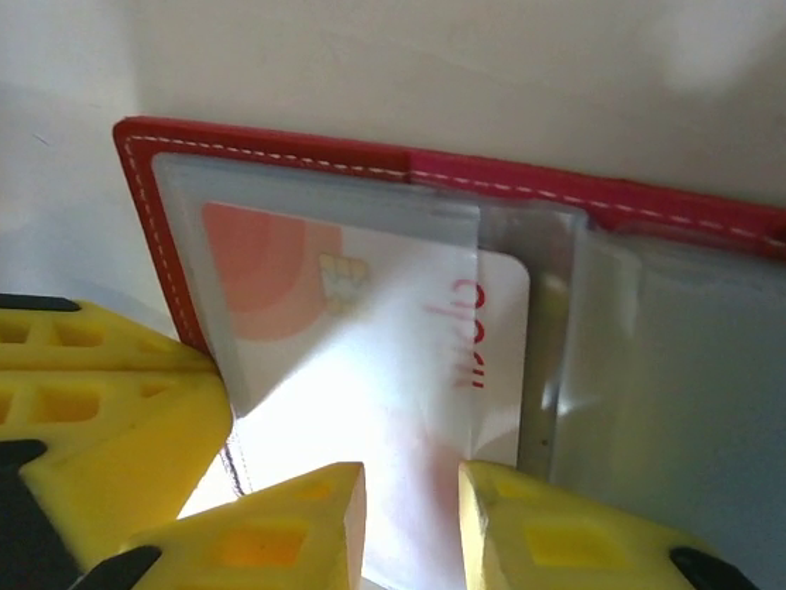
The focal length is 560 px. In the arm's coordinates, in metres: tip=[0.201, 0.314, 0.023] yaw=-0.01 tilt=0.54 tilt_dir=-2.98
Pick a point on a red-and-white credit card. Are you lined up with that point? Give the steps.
Red-and-white credit card: at (383, 333)
Where the gripper would land: (427, 472)
Gap right in the image ≈ -0.008 m
Gap up in the image ≈ 0.028 m
Image right, in the arm's axes = (cos(yaw), sin(yaw)) = (cos(-0.01), sin(-0.01)) = (1.000, -0.010)
Image up, in the arm's axes = (-sin(yaw), cos(yaw)) = (0.010, 1.000)
Move = gap right × image right + gap up × image up = -0.008 × (1.000, -0.010) + 0.028 × (0.010, 1.000) = (-0.008, 0.028) m
Target = tip + move = (0.201, 0.314) + (-0.008, 0.028) = (0.193, 0.342) m
Length of the move = √((-0.008)² + 0.028²) = 0.029 m
Lined up (within 0.02 m)? 0.029 ≥ 0.02, so no
